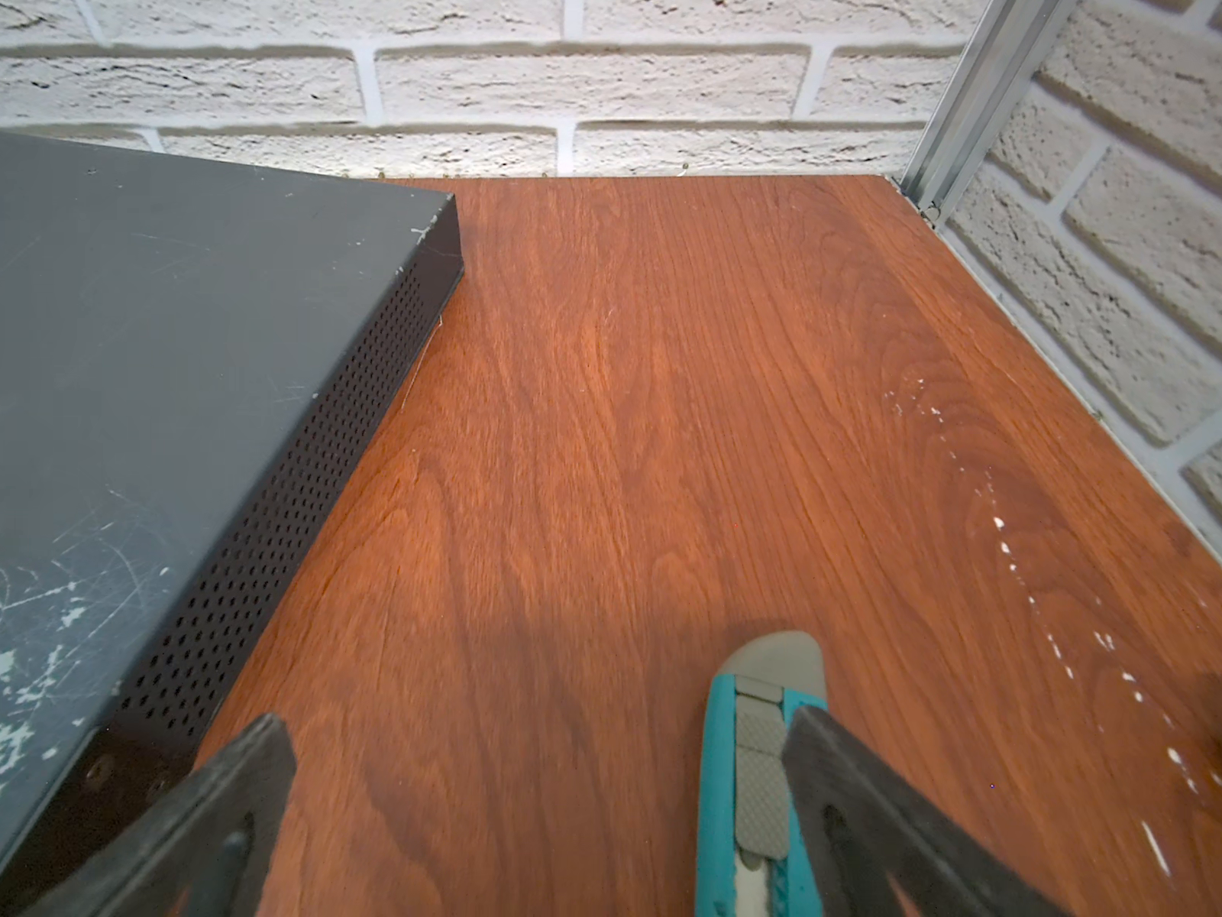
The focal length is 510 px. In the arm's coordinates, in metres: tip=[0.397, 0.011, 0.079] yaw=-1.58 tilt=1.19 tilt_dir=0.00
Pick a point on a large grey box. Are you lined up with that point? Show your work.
Large grey box: pixel (131, 335)
Where the gripper would land, going straight down: (555, 815)
Gap right in the image: about -0.165 m
Gap up in the image: about 0.136 m
Image right, in the arm's axes = (cos(yaw), sin(yaw)) = (cos(-1.58), sin(-1.58)) = (-0.009, -1.000)
Image up, in the arm's axes = (-sin(yaw), cos(yaw)) = (1.000, -0.009)
Move = gap right * image right + gap up * image up = -0.165 * (-0.009, -1.000) + 0.136 * (1.000, -0.009) = (0.137, 0.164) m
New position = tip + move = (0.397, 0.011) + (0.137, 0.164) = (0.534, 0.175) m
Length of the move = sqrt(0.137^2 + 0.164^2) = 0.214 m
Lined up (within 0.02 m)? 0.214 >= 0.02, so no
